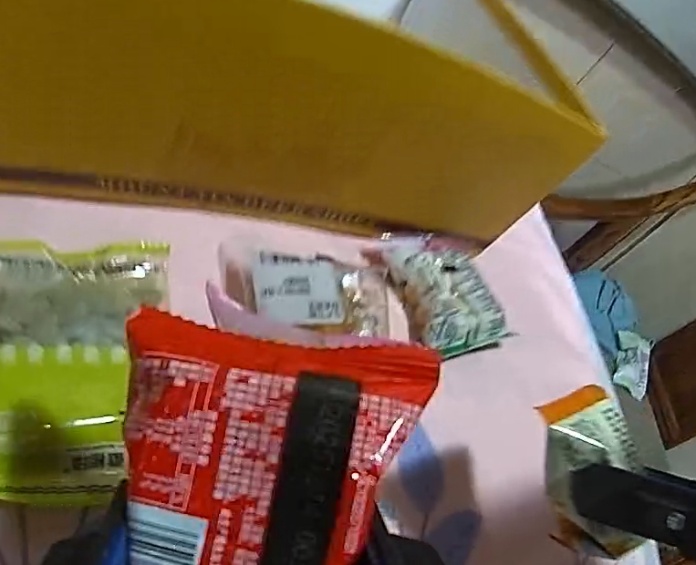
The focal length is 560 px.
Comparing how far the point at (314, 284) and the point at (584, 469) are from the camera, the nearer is the point at (584, 469).
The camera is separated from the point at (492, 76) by 0.222 m.
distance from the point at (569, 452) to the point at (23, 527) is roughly 0.180 m
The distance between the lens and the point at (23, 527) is 0.145 m.
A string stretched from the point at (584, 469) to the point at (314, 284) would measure 0.129 m.
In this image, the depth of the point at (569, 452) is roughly 0.167 m.
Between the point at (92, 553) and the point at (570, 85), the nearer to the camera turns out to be the point at (92, 553).
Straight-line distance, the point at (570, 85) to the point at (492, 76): 0.103 m.
